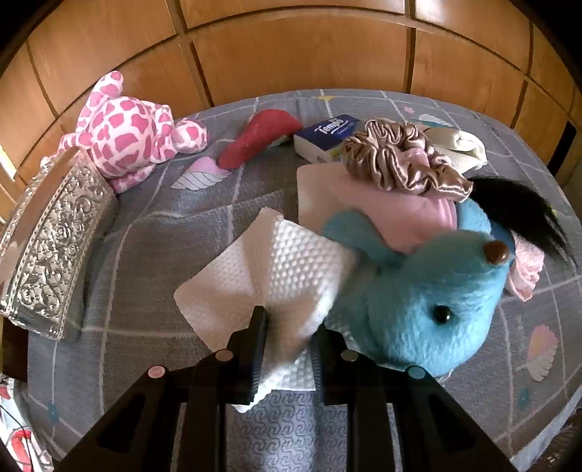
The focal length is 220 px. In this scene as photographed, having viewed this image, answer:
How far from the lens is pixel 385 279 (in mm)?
87

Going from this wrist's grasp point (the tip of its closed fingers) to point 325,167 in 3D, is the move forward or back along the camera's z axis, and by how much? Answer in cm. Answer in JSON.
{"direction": "forward", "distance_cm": 2.7}

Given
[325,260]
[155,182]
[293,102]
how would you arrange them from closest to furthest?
1. [325,260]
2. [155,182]
3. [293,102]

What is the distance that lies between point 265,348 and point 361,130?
7.86 inches

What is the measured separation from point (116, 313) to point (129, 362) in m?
0.044

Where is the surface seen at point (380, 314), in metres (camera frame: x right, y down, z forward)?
(0.037, 0.024, 0.080)

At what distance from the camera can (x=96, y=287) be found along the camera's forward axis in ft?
0.506

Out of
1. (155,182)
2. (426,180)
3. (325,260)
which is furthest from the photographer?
(155,182)

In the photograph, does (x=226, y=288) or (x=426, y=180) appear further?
(x=226, y=288)

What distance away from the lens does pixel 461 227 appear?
0.080m

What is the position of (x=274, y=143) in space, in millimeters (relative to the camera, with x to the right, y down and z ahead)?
(-12, -107, 198)

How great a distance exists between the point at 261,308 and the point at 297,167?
0.462 ft

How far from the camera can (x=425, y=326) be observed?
0.065 meters

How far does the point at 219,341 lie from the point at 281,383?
1.67 inches

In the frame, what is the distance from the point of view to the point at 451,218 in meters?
0.080

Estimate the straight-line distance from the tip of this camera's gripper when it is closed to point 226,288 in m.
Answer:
0.041

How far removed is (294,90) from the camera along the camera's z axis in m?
0.327

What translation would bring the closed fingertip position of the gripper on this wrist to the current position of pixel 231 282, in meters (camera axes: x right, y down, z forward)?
(-0.035, -0.019, 0.004)

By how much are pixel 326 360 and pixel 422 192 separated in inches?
3.26

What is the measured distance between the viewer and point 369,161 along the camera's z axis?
95 millimetres

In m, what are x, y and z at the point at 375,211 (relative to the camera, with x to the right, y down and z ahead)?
(0.043, -0.020, 0.100)

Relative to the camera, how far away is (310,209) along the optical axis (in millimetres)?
144

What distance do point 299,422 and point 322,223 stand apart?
0.384ft

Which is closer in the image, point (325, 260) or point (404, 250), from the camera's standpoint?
point (404, 250)

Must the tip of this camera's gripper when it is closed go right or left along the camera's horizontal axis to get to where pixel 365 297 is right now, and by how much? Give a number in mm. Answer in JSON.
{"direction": "right", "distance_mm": 34}

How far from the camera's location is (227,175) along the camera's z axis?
0.204m

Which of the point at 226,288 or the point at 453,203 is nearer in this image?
the point at 453,203
